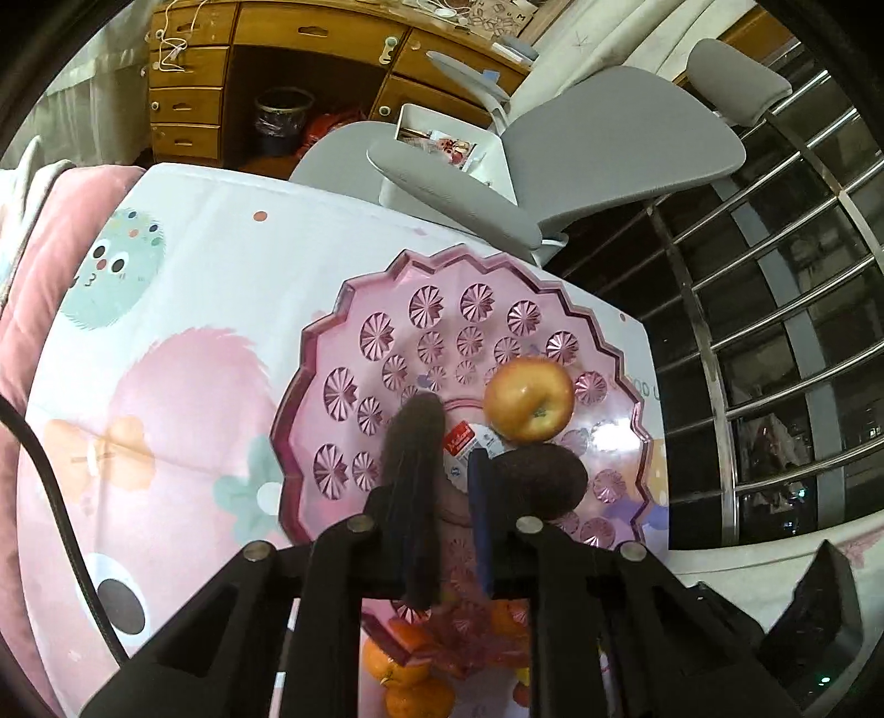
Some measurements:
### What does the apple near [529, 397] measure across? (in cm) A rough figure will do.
6 centimeters

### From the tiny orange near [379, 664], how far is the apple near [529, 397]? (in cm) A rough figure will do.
19 centimeters

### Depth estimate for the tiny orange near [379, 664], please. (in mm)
142 millimeters

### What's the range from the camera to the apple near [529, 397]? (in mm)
214 millimeters

